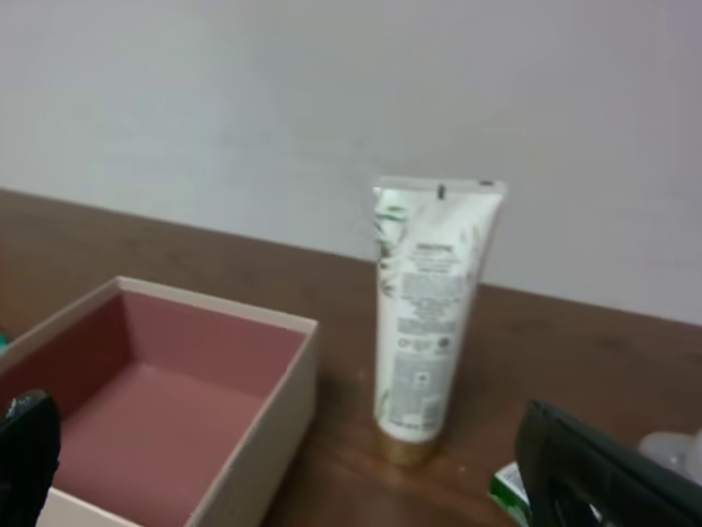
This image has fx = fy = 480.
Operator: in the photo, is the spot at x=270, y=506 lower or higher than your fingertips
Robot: lower
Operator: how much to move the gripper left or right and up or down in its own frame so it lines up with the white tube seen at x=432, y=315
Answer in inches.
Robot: right: 3.6 in, down: 3.3 in
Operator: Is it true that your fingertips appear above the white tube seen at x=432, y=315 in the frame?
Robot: no
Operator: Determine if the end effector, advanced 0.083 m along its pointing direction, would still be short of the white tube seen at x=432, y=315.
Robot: yes
